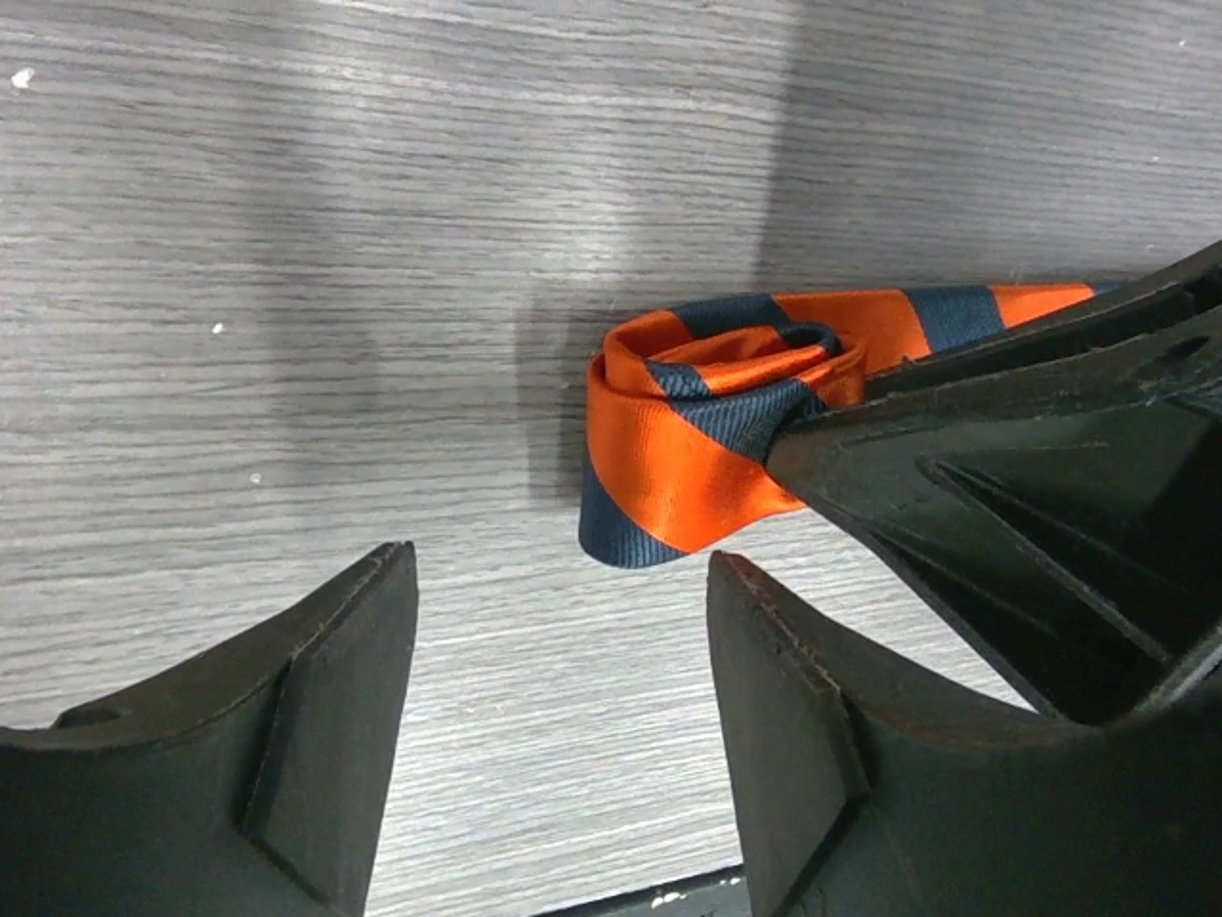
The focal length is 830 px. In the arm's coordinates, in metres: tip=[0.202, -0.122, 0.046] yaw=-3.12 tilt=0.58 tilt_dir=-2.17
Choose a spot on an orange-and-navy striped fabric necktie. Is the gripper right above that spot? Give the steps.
Orange-and-navy striped fabric necktie: pixel (722, 367)
Where the gripper would land: (503, 486)
Offset right in the image ~ 0.035 m
Offset up in the image ~ 0.031 m
Image right, in the arm's axes = (cos(yaw), sin(yaw)) = (cos(-3.12), sin(-3.12)) = (-1.000, -0.022)
Image up, in the arm's axes = (-sin(yaw), cos(yaw)) = (0.022, -1.000)
Move = offset right * image right + offset up * image up = 0.035 * (-1.000, -0.022) + 0.031 * (0.022, -1.000) = (-0.034, -0.032) m
Goal = tip + move = (0.202, -0.122) + (-0.034, -0.032) = (0.168, -0.154) m
Distance to move = sqrt((-0.034)**2 + (-0.032)**2) = 0.047 m
Lined up (within 0.02 m)? 0.047 >= 0.02, so no
